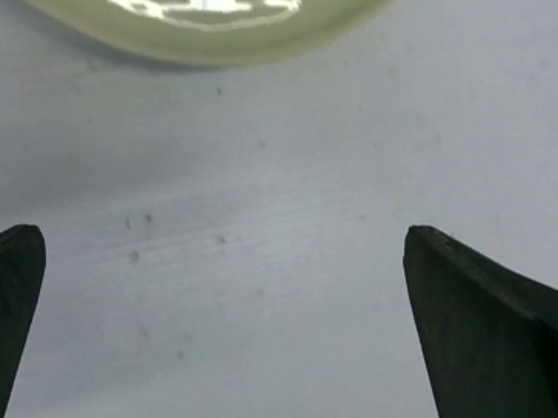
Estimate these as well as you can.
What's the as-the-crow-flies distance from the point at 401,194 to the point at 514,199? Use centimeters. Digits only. 6.3
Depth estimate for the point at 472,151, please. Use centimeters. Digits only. 27.5
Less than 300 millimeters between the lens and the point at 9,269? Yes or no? yes
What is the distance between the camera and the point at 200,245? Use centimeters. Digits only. 23.3
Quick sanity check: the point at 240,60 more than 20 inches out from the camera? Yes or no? no
